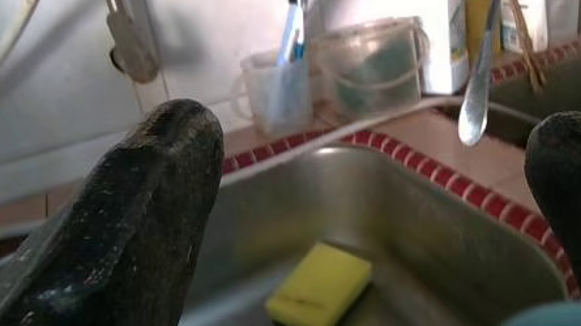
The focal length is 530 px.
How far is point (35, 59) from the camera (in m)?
0.478
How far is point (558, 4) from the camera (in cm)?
73.3
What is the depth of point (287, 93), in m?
0.546
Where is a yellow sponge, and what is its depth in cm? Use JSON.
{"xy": [312, 299], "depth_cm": 50.5}
